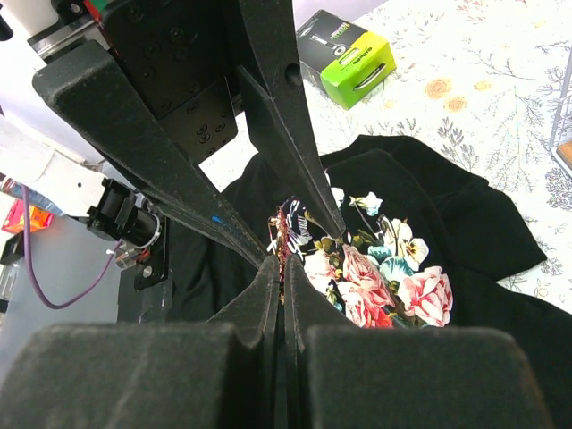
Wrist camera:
dist the green box at (344, 58) to pixel (478, 307) (cm)? Tell me briefly.
Answer: approx 38 centimetres
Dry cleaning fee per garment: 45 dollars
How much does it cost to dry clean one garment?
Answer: 45 dollars
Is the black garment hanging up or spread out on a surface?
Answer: Spread out on a surface
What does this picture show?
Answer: A close-up view from a robot's gripper over a black garment with a floral print, laid on a flower-patterned cloth with a green and black box nearby and another robot arm at the left.
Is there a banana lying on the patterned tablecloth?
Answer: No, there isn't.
